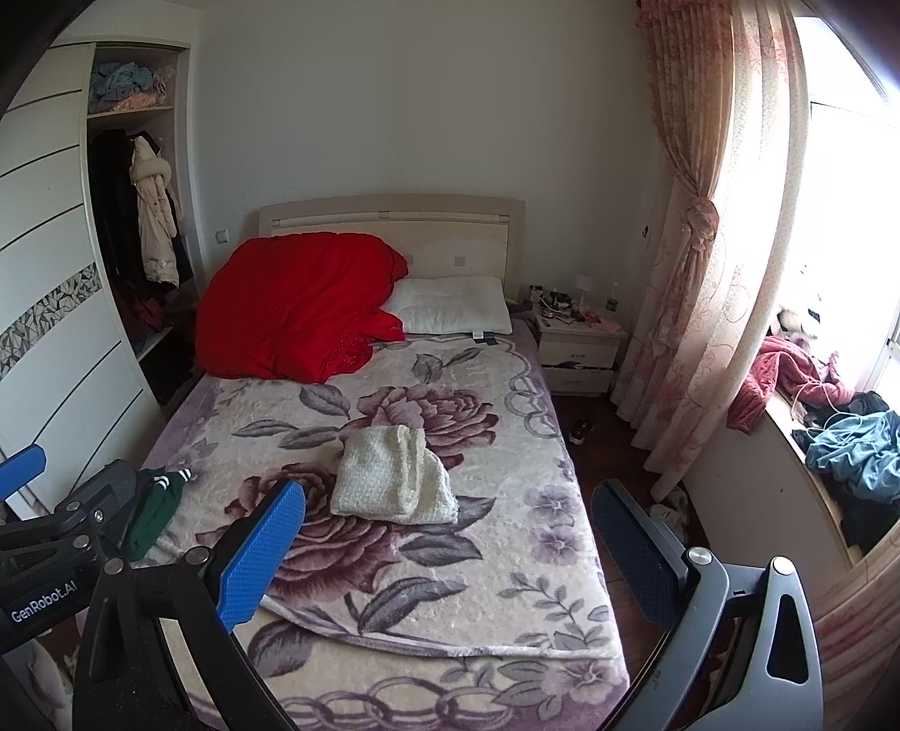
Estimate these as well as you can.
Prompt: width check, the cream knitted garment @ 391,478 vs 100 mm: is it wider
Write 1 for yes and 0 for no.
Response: 1

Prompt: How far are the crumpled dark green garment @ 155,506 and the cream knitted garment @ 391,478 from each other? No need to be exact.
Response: approx. 744 mm

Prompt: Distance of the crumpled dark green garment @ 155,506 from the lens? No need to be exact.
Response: approx. 721 mm

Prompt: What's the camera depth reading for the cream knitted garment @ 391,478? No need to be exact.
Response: approx. 947 mm

